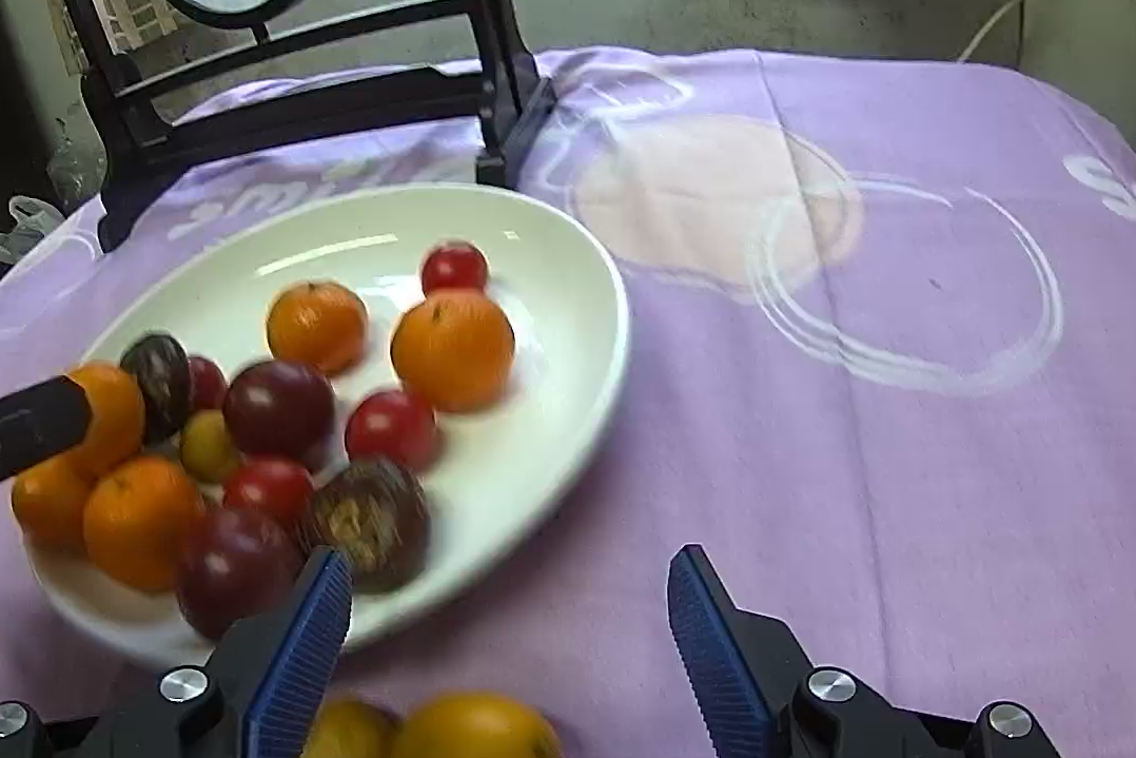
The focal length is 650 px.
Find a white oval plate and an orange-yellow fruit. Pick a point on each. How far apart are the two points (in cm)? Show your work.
White oval plate: pixel (505, 467), depth ≈ 21.1 cm
Orange-yellow fruit: pixel (452, 344), depth ≈ 22.0 cm
Difference in the image plane ≈ 4.5 cm
Depth difference = 22.0 − 21.1 = 0.9 cm
Distance = √(difference in the image plane² + depth difference²) = √(4.5² + 0.9²) = 4.6 cm
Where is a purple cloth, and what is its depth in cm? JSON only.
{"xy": [956, 401], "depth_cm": 19.0}
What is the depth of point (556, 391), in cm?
22.7
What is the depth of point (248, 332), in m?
0.299
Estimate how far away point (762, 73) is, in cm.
39.1
